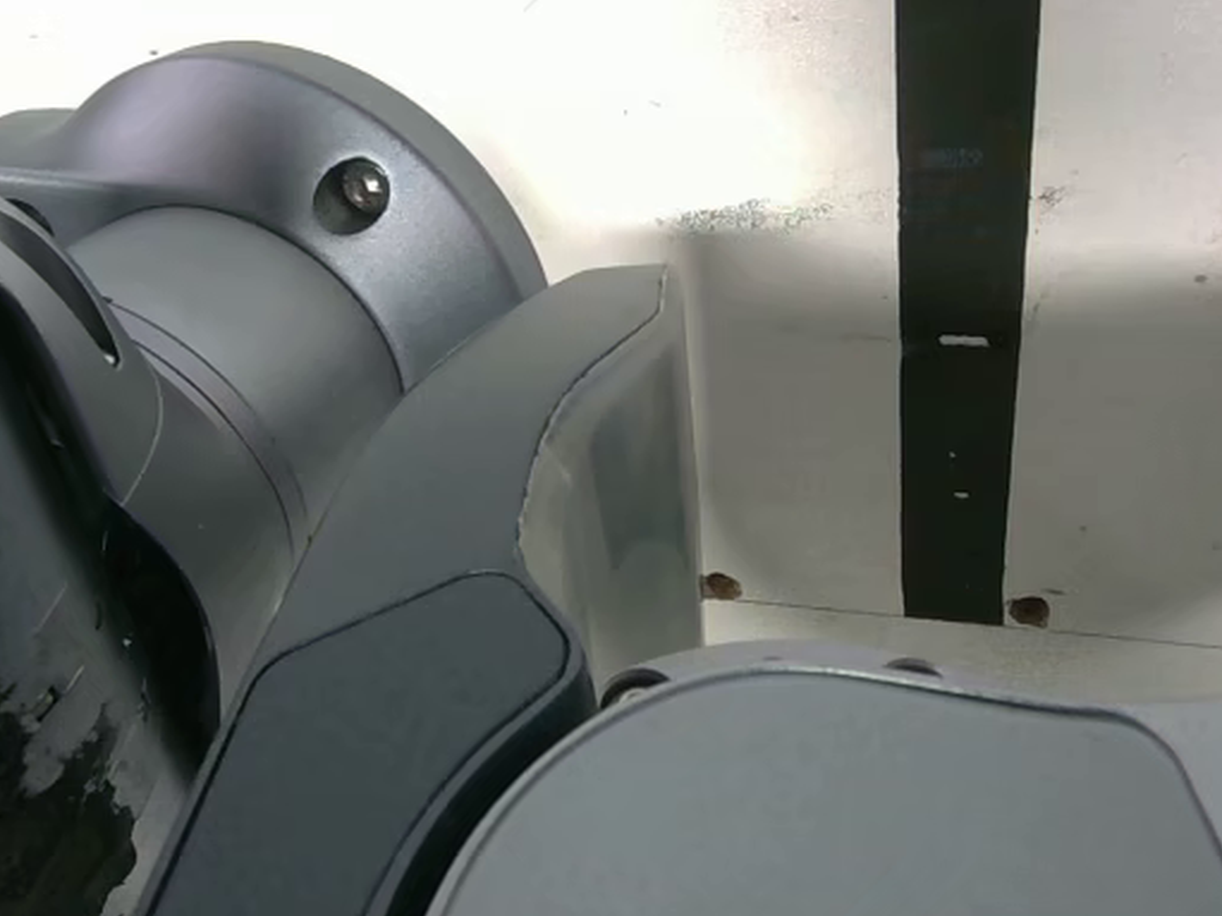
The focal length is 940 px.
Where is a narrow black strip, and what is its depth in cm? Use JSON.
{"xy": [962, 216], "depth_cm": 15.0}
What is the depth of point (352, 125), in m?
0.154
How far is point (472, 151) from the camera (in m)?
0.165
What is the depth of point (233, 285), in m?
0.143
